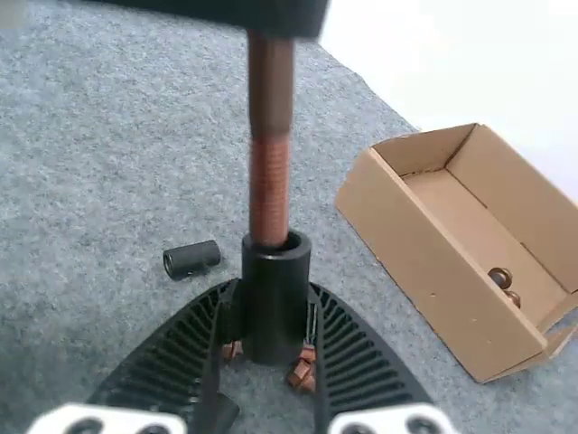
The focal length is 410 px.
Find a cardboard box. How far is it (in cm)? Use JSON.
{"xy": [425, 262], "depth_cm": 30.3}
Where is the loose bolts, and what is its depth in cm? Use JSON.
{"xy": [302, 376], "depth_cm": 24.2}
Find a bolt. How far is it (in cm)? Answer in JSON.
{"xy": [270, 190], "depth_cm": 11.1}
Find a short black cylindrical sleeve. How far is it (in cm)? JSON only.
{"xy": [275, 298], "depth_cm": 11.5}
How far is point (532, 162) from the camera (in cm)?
44.4
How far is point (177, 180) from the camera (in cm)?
32.5
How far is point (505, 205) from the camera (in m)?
0.435
